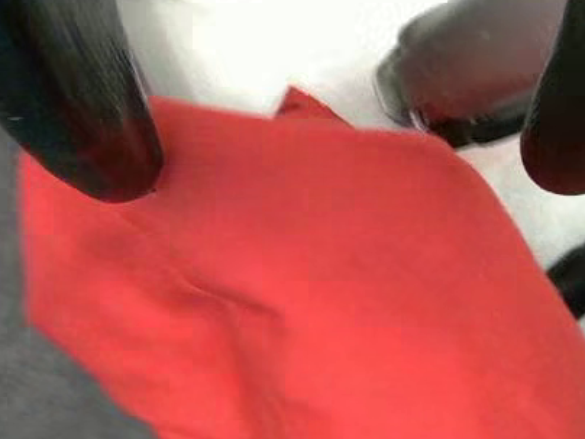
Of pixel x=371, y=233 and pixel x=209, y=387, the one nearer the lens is pixel x=371, y=233.
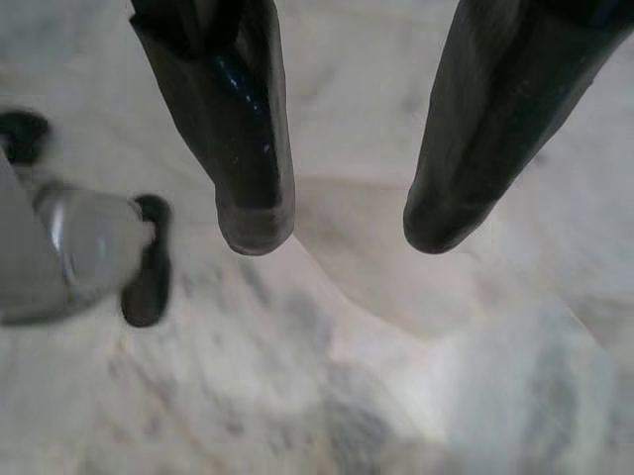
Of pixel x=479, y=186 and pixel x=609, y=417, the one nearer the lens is pixel x=479, y=186.
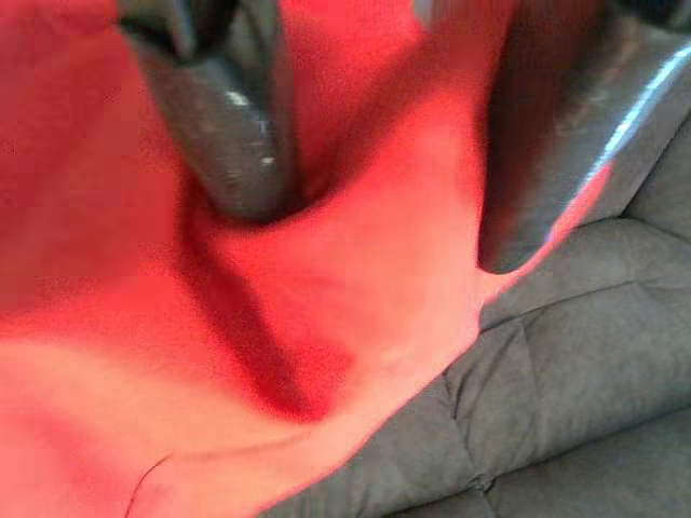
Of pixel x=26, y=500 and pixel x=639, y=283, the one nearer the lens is pixel x=26, y=500.
